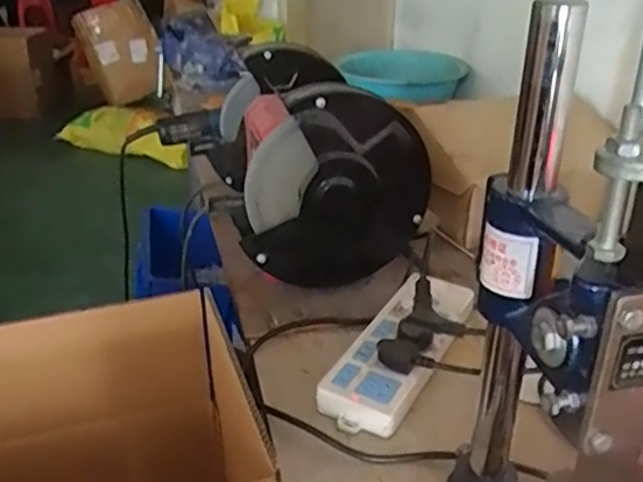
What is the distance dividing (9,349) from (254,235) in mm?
287

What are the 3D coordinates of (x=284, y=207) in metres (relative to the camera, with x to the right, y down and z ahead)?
(-0.041, -0.037, 0.734)

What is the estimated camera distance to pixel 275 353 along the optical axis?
0.694 m

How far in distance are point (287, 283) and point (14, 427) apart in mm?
355

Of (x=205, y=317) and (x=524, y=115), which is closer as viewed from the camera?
(x=524, y=115)

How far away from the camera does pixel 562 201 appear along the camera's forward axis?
36.6 centimetres

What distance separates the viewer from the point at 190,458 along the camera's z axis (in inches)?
33.27

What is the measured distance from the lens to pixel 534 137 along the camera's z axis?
362mm

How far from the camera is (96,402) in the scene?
2.555 feet

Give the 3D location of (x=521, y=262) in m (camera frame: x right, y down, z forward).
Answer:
(0.116, 0.012, 0.380)

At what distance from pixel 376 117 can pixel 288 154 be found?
0.106 m

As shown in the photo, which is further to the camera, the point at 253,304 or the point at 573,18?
the point at 253,304

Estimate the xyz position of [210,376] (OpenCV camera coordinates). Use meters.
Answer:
(-0.139, 0.169, 0.819)

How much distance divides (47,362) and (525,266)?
562mm

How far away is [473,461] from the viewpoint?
480 millimetres

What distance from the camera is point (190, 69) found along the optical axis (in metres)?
1.834

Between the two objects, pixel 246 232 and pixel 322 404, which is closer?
pixel 322 404

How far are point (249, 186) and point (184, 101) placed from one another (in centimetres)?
116.1

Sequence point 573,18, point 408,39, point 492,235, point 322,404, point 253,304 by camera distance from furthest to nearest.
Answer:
1. point 408,39
2. point 253,304
3. point 322,404
4. point 492,235
5. point 573,18

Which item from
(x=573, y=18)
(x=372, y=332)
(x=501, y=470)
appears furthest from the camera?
(x=372, y=332)

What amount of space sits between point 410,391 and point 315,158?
26.2cm

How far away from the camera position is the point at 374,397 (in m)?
0.590

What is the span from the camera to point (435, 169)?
91.7 centimetres
